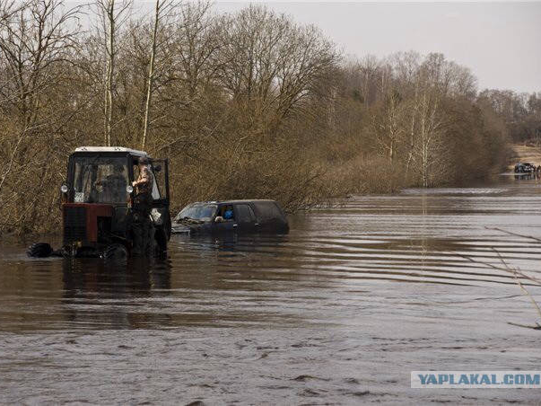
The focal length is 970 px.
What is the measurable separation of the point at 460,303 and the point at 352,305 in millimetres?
1820

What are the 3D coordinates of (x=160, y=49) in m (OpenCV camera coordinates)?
(-4.69, -6.50, 41.31)

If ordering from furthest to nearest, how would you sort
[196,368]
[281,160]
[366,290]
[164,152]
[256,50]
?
[256,50]
[281,160]
[164,152]
[366,290]
[196,368]

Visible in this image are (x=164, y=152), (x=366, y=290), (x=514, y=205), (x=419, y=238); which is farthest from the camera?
(x=514, y=205)

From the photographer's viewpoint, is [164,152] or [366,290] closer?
[366,290]

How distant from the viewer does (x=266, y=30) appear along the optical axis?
231ft

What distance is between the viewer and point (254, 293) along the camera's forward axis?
17205 millimetres

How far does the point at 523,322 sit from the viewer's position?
45.1 feet

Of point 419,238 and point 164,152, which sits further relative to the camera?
point 164,152

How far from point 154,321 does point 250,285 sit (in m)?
4.91

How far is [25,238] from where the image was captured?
30.6 meters

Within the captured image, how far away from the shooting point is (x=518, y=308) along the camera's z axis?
49.8 feet

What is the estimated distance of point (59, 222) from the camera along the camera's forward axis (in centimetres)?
3264

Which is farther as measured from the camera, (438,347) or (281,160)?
(281,160)

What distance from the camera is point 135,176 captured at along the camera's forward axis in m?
23.7

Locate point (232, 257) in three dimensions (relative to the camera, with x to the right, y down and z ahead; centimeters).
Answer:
(-96, 139, 2480)

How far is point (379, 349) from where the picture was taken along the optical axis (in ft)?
37.8

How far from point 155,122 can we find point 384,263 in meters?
17.3

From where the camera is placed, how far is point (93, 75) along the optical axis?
1362 inches

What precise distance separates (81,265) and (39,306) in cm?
699

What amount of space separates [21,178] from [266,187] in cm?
1767

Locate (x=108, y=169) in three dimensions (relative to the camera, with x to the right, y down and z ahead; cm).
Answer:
(-393, -81, 2352)

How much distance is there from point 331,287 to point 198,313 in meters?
4.04
